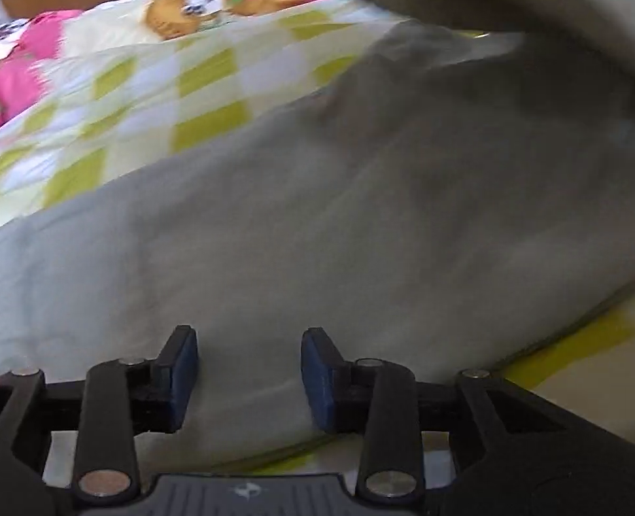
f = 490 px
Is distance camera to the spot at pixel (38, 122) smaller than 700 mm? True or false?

True

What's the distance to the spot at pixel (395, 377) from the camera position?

3.9 in, roughly.

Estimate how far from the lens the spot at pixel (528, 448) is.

I'd say 2.7 in.

